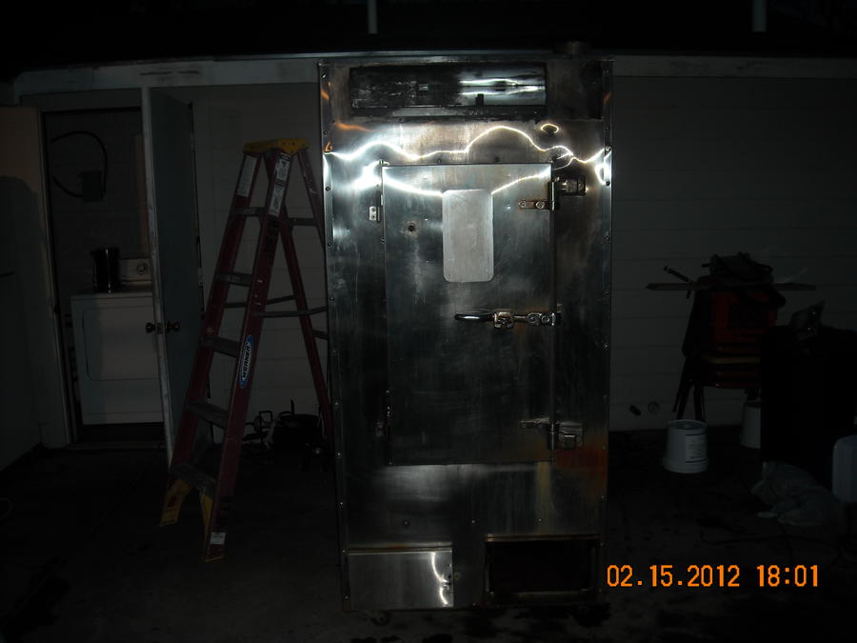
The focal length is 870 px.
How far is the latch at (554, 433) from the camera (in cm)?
285.0
